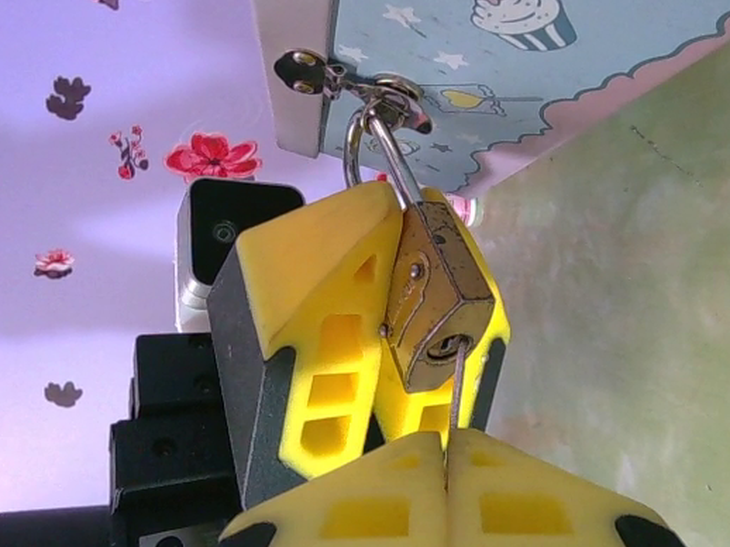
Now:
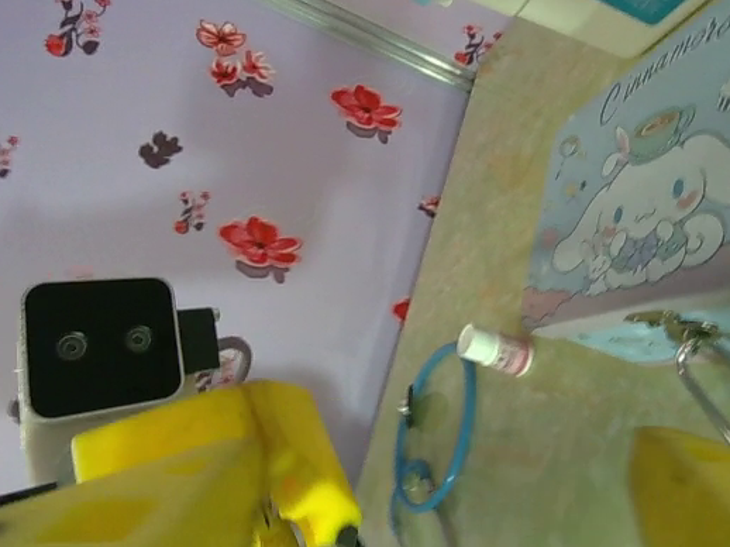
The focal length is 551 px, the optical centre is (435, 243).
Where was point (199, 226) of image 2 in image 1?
[144, 164]
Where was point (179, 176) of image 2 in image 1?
[101, 119]
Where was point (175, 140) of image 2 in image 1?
[78, 81]
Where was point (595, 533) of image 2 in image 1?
[560, 399]
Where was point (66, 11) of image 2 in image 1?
out of view
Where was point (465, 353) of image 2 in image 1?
hidden
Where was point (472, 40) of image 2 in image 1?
out of view
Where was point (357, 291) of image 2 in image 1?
[333, 174]
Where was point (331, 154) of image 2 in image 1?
[251, 35]
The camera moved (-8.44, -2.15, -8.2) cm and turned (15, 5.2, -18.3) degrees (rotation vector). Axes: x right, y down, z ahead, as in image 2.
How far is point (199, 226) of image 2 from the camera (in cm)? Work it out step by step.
In image 1: (144, 164)
Lens distortion: small
Corrected for the turn = (144, 164) rotated by (-15, -5.2, 18.3) degrees = (104, 208)
Disparity in x = 104 - 199 = -95 px
Pixels from centre = 104 - 435 = -331 px
Depth = (focal length * move right - pixels from centre * move ahead) / disparity = (551 * (-8.44) - (-331) * (-8.2)) / (-95) = (-4650.44 - 2714.2) / (-95) = -7364.64 / (-95) = 77.5 cm
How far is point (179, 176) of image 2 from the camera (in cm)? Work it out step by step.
In image 1: (101, 119)
Lens distortion: small
Corrected for the turn = (101, 119) rotated by (-15, -5.2, 18.3) degrees = (83, 154)
Disparity in x = 83 - 179 = -96 px
Pixels from centre = 83 - 435 = -352 px
Depth = (focal length * move right - pixels from centre * move ahead) / disparity = (551 * (-8.44) - (-352) * (-8.2)) / (-96) = (-4650.44 - 2886.4) / (-96) = -7536.84 / (-96) = 78.5 cm
